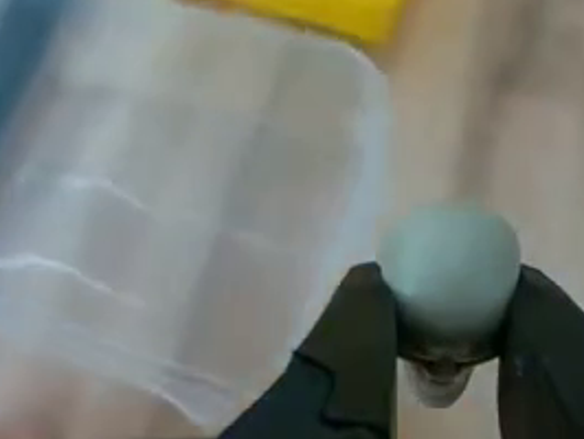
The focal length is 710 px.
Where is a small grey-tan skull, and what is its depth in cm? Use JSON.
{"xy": [448, 268], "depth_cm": 9.9}
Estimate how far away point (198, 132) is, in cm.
34.3
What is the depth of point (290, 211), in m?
0.324
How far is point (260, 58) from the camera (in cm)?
35.3
